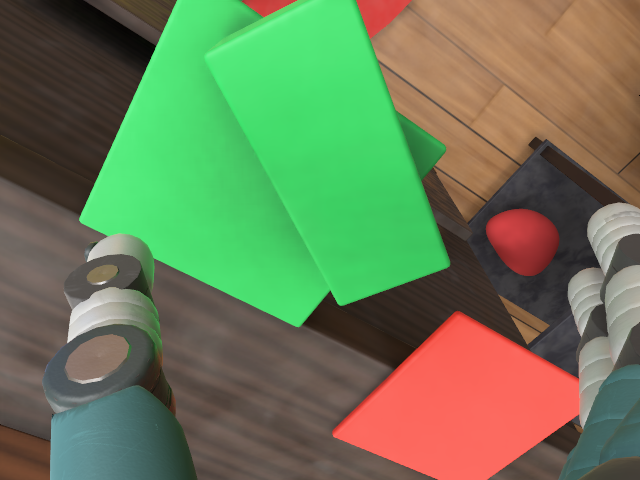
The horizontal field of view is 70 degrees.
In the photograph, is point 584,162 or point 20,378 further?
point 584,162

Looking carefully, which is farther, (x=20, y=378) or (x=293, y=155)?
(x=20, y=378)

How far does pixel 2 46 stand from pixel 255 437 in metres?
0.321

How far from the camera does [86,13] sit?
470 mm

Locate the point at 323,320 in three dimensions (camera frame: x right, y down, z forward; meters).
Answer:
(0.002, 0.043, 0.241)

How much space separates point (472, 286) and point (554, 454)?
25.5 centimetres

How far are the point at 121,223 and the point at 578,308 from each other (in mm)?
171

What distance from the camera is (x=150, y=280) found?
0.455 ft

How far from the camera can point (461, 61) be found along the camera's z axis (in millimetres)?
924

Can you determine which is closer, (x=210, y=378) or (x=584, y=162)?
(x=210, y=378)

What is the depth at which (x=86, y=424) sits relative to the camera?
8.4 centimetres

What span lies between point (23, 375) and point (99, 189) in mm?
130

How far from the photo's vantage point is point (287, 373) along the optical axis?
0.802ft

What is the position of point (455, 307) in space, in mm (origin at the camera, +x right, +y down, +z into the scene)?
(133, 66, 447)

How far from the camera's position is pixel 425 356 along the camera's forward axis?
0.766 ft

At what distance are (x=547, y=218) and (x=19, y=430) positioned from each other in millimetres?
997

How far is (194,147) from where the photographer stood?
174 millimetres

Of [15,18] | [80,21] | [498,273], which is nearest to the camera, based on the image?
[15,18]

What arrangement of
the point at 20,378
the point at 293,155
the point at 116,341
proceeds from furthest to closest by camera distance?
1. the point at 20,378
2. the point at 293,155
3. the point at 116,341

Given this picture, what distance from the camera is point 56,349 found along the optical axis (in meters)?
0.232

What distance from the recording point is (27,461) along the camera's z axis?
25.3 cm

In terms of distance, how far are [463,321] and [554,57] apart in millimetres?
910

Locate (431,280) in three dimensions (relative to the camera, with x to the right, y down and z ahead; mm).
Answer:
(114, 41, 465)
